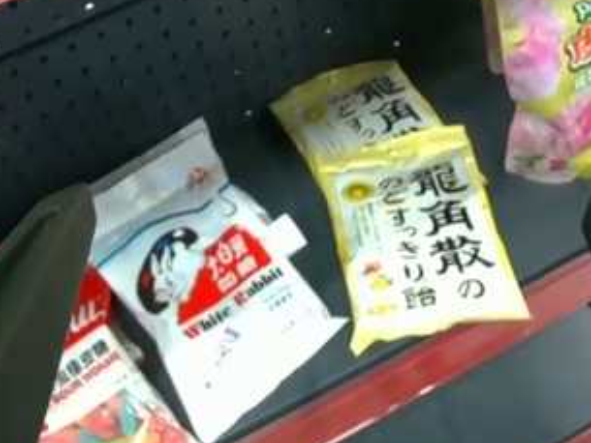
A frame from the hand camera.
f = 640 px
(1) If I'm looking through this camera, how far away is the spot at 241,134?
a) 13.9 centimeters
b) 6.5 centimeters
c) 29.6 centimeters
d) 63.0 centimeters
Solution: d
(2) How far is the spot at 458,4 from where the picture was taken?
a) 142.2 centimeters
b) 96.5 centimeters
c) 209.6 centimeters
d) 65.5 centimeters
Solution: d
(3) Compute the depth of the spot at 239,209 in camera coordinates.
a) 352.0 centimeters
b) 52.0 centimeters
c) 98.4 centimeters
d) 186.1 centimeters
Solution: b
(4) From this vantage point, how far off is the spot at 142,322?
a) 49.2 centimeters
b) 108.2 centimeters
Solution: a
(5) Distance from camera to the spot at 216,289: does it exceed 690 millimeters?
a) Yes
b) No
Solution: b
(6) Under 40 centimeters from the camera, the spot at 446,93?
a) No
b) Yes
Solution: a
